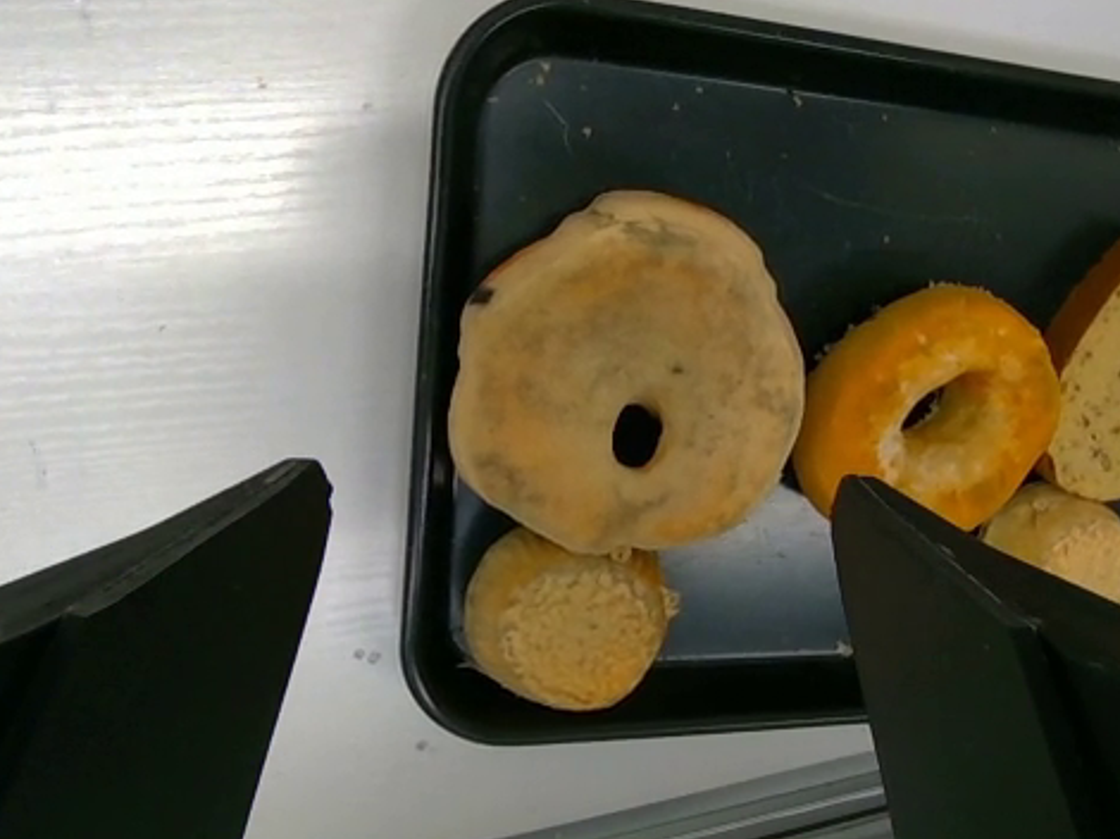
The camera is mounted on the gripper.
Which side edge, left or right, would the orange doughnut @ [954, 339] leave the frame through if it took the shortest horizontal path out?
right
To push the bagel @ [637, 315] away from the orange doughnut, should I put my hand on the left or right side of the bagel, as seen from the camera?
right
